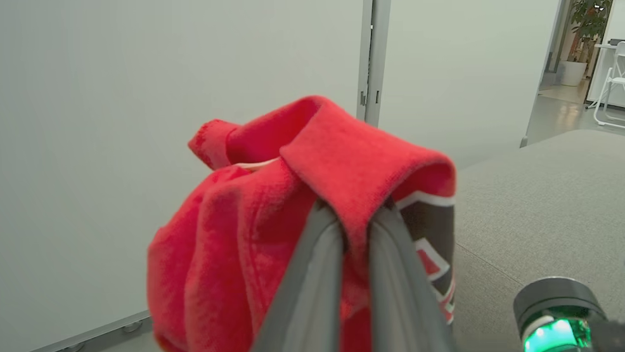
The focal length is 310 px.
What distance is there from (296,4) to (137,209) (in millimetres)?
473

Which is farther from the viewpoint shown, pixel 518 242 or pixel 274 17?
pixel 274 17

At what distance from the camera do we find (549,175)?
63.3cm

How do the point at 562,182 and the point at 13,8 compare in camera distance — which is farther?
the point at 562,182

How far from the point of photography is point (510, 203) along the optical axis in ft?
1.736

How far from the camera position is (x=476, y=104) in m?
1.004

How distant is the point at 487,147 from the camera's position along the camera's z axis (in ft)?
3.759

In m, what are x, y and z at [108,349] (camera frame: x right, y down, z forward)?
(-0.400, 0.342, 0.670)

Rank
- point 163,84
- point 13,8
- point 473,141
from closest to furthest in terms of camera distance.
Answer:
point 13,8, point 163,84, point 473,141

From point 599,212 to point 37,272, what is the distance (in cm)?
94.1

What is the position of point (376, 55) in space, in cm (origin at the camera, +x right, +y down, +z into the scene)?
(15.7, -29.3, 72.8)

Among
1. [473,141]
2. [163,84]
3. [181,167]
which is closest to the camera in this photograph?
[163,84]

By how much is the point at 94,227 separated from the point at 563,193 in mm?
847

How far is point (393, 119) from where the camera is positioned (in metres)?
0.837

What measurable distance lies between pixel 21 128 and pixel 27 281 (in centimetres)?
25.2

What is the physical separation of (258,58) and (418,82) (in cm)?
46.7

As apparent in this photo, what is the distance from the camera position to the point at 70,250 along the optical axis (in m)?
0.552

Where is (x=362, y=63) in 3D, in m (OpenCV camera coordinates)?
(0.118, -0.266, 0.716)

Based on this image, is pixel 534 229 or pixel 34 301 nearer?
pixel 534 229

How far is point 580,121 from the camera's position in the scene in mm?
2670

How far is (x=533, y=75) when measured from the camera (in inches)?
44.21

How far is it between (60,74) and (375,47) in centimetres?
59.4

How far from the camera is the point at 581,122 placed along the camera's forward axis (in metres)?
2.631
